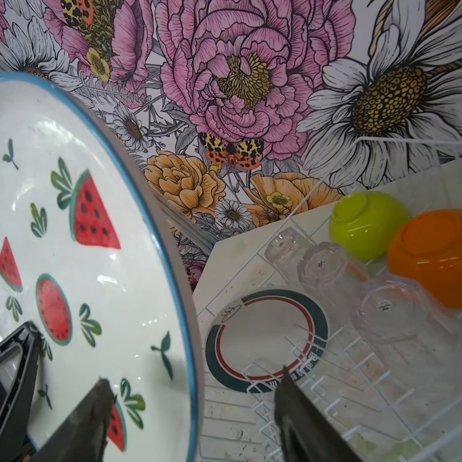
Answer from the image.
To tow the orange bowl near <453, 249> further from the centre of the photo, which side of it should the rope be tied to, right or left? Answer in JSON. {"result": "right"}
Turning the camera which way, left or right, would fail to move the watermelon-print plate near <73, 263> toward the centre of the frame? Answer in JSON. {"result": "right"}
